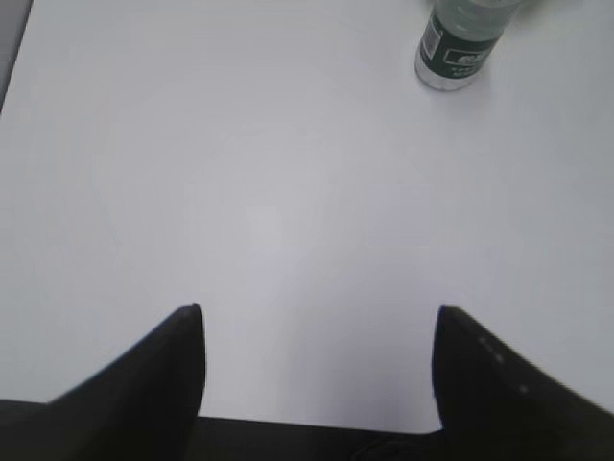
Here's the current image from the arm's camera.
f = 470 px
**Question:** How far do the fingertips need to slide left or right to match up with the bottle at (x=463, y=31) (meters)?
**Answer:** 0.115m right

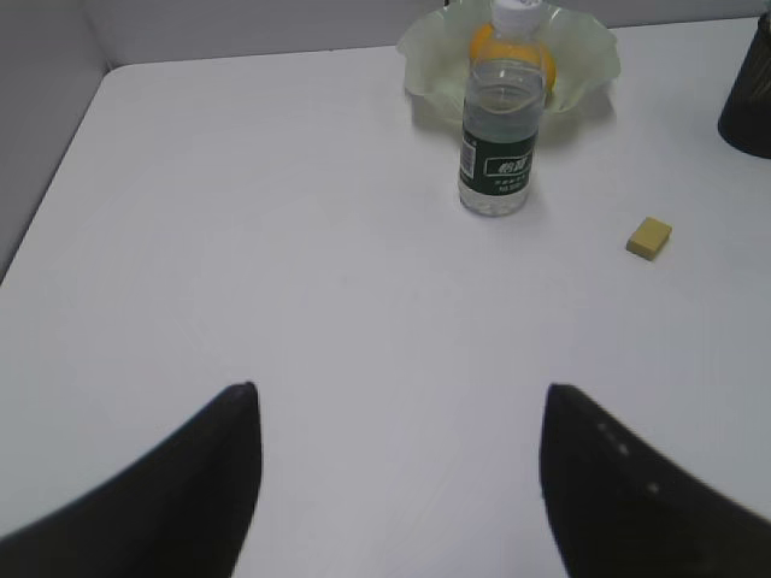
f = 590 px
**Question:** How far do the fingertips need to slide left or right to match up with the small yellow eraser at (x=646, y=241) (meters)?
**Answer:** 0.194m right

